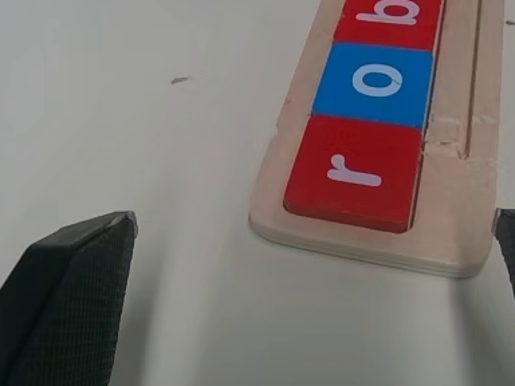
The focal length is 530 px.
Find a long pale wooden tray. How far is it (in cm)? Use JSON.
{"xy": [448, 239], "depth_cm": 12.4}
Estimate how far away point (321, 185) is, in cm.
13.0
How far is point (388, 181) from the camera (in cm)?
12.9
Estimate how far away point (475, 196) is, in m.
0.130
